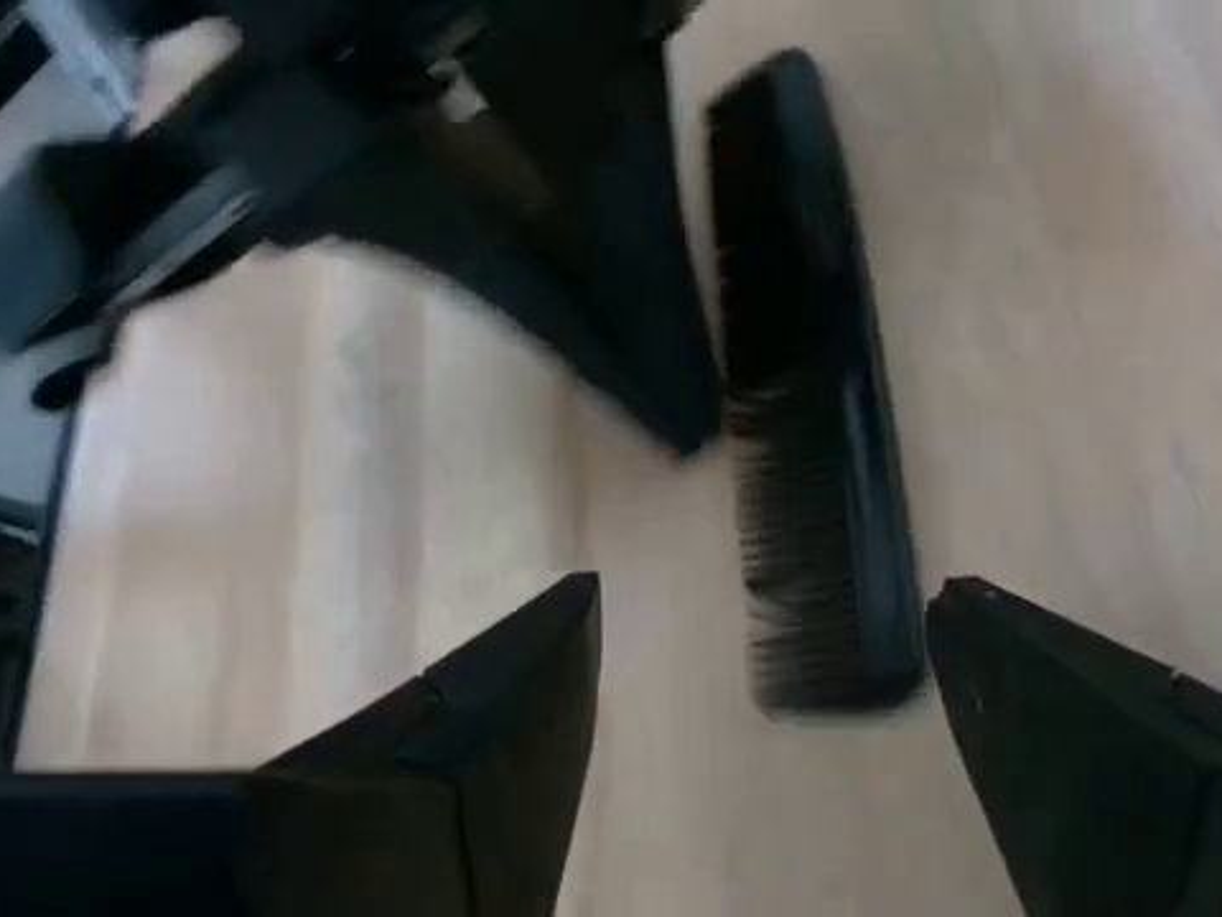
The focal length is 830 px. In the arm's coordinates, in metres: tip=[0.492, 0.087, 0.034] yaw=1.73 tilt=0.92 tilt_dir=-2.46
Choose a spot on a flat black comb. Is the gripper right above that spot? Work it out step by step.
Flat black comb: at (808, 383)
Spot straight below the gripper: (829, 631)
Offset right in the picture ≈ 0.000 m
Offset up in the picture ≈ 0.040 m
Picture right, in the arm's axes = (cos(yaw), sin(yaw)) = (cos(1.73), sin(1.73)) = (-0.159, 0.987)
Picture up, in the arm's axes = (-sin(yaw), cos(yaw)) = (-0.987, -0.159)
Move = offset right * picture right + offset up * picture up = 0.000 * (-0.159, 0.987) + 0.040 * (-0.987, -0.159) = (-0.039, -0.006) m
Target = tip + move = (0.492, 0.087) + (-0.039, -0.006) = (0.453, 0.081) m
Distance to move = sqrt((-0.039)^2 + (-0.006)^2) = 0.039 m
Lined up (within 0.02 m)? 0.039 >= 0.02, so no
